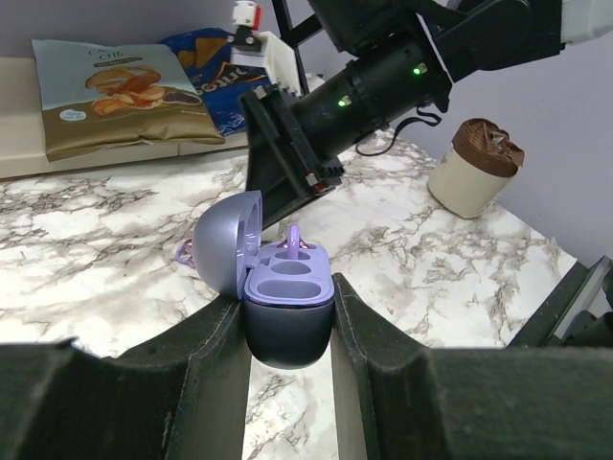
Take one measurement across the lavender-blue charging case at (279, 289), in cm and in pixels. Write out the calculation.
True span ≈ 5.5 cm
Edge pixels: (220, 201), (323, 353)
Span in pixels = √((323 - 220)² + (353 - 201)²) = 184 px
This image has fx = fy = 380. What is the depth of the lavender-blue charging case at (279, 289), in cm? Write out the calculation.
Depth = focal length · true span / span in pixels = 380 · 5.5 / 184 = 11.4 cm
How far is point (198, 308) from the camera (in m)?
0.344
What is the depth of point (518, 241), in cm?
61.8
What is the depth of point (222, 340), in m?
0.088
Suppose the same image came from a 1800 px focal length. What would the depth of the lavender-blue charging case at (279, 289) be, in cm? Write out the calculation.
Depth = focal length · true span / span in pixels = 1800 · 5.5 / 184 = 53.8 cm
